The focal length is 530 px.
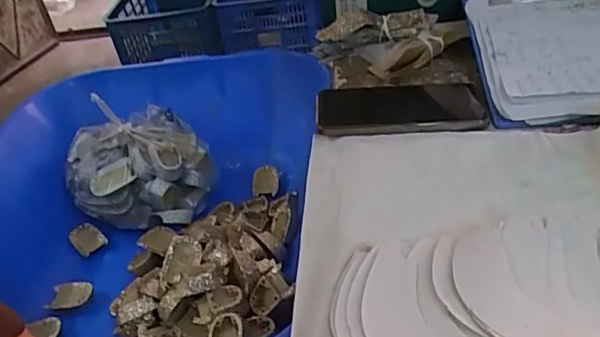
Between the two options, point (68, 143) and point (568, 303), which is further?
point (68, 143)

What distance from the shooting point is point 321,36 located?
642 millimetres

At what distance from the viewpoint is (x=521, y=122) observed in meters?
0.495

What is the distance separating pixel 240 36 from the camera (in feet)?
6.683

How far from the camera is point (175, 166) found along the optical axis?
75.8cm

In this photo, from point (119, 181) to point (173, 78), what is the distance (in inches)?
10.76

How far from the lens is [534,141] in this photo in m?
0.471

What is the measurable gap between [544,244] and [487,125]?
190 mm

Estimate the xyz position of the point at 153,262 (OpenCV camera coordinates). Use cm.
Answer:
(-20.0, 12.9, 72.4)

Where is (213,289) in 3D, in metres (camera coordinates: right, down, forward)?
(-0.100, 0.140, 0.612)

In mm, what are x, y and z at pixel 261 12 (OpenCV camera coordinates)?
(-145, -588, 1995)

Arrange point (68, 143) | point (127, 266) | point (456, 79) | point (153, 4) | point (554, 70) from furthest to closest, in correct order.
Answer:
point (153, 4), point (68, 143), point (127, 266), point (456, 79), point (554, 70)

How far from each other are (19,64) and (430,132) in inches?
95.06

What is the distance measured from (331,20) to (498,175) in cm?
33.6

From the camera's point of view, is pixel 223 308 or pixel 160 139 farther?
pixel 160 139

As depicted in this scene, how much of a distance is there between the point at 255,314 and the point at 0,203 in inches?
17.48

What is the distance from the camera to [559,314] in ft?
0.945

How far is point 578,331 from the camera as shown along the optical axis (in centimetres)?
27.6

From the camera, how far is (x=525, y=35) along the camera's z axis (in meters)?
0.570

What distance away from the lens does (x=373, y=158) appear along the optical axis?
0.481 metres

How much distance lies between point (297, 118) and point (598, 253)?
60.2cm

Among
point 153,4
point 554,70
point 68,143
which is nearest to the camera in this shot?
point 554,70
